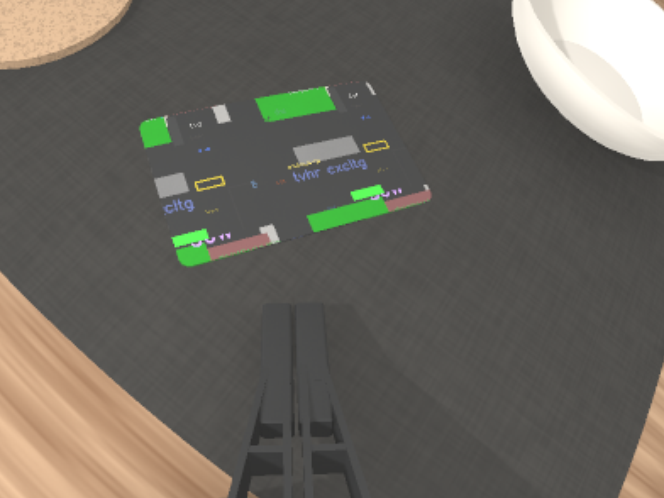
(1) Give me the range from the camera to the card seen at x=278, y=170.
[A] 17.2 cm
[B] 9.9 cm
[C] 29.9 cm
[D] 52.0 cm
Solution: A
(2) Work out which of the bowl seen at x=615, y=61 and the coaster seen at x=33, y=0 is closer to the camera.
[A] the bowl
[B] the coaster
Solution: B
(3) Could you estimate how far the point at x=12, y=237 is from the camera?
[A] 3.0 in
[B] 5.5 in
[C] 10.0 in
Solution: B
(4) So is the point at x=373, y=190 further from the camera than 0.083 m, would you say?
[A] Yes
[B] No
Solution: A
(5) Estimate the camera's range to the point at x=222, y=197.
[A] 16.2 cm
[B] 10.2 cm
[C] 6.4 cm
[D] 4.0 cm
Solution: A
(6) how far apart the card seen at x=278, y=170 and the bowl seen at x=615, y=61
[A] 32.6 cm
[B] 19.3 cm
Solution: B
